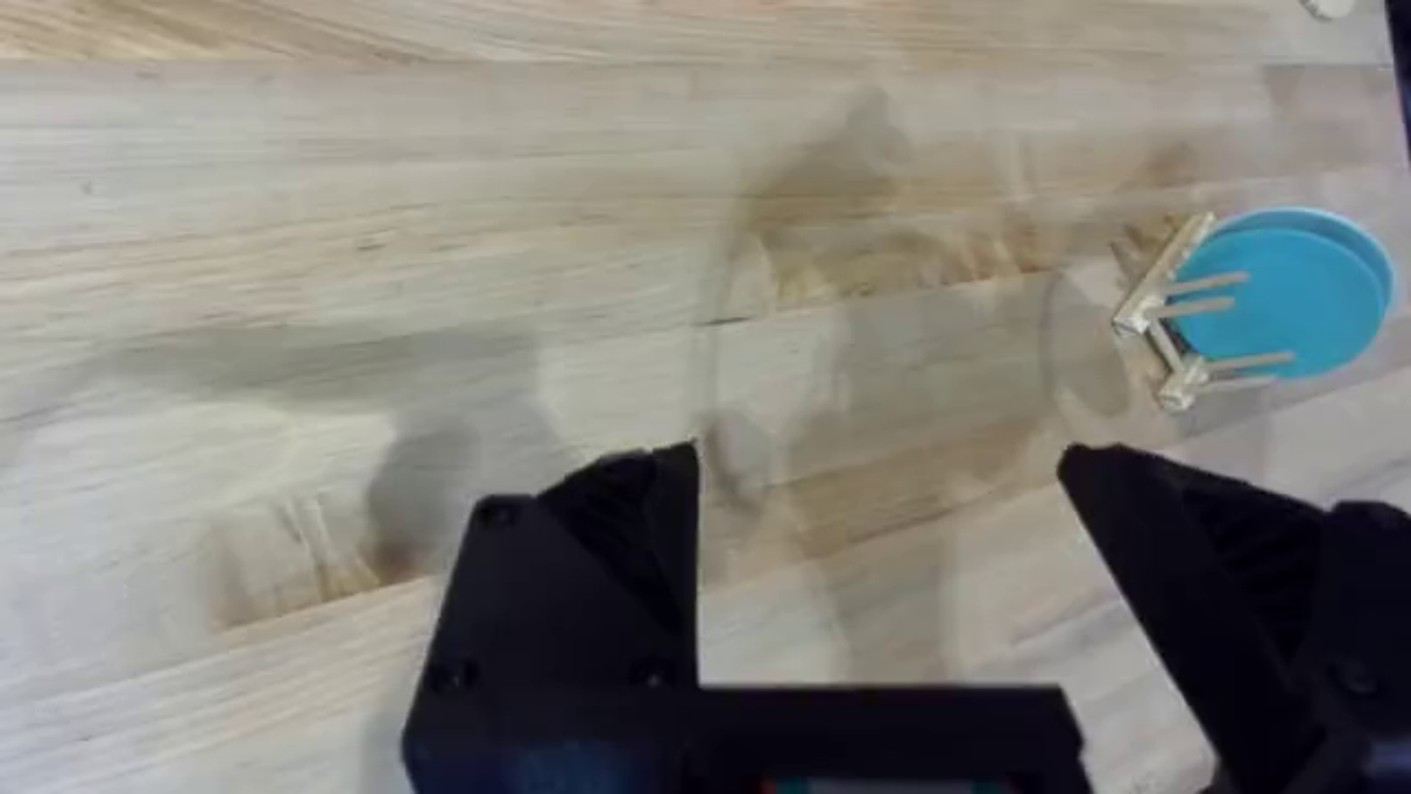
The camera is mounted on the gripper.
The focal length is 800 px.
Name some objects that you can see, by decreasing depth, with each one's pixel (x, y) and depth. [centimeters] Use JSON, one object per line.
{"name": "blue plate", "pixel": [1306, 294], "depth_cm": 49.8}
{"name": "blue plate", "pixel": [1330, 226], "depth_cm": 48.5}

